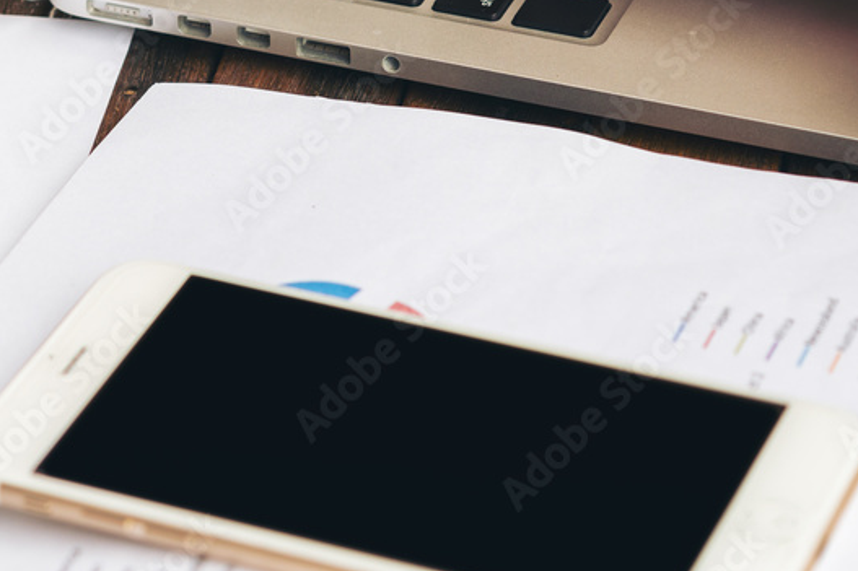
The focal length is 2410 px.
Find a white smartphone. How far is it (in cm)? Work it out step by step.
Position in the image: (420, 464)
Edges: (4, 392), (824, 536)
Apparent size = sqrt((824 - 4)**2 + (536 - 392)**2) = 833 px
Physical size ~ 15.6 cm
Depth = focal length * physical size / apparent size = 2410 * 15.6 / 833 = 45.1 cm
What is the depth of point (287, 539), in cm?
44.3
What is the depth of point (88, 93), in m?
0.558
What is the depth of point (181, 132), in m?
0.538
